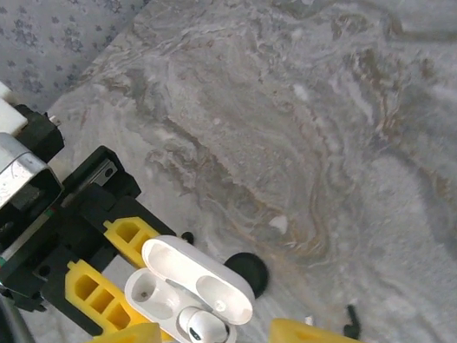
[request] quick one: does the case at (160, 295) move right or left to get to the tiny black curved bud at (355, 321)?
[reply] right
[request] What depth direction, closer to the camera or farther from it, takes the case at (160, 295) to the tiny black curved bud at (355, 321)?
[reply] farther
